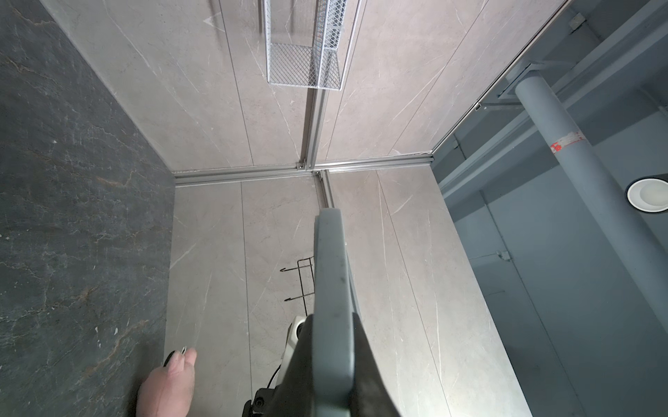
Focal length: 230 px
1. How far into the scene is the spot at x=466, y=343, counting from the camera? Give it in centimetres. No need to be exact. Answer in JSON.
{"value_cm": 72}
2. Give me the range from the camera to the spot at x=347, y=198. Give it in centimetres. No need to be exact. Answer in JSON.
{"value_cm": 85}
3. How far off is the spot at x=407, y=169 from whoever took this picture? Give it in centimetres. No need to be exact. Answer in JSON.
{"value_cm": 96}
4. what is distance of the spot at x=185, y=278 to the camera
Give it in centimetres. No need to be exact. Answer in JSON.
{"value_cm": 65}
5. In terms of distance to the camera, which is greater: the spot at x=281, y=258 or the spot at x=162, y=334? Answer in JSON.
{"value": "spot at x=281, y=258"}
